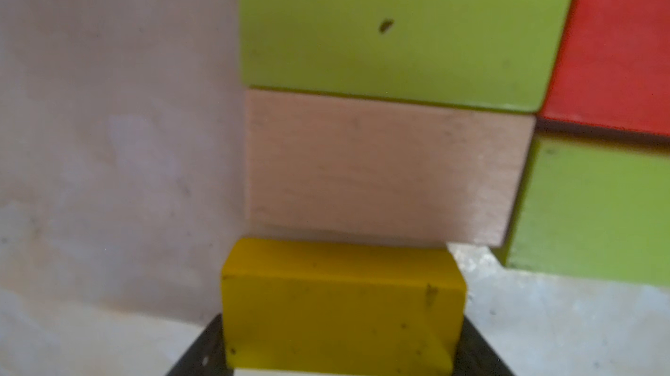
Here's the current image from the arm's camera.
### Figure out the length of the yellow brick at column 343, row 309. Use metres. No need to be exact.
0.06

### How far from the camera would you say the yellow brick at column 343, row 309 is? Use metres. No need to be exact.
0.08

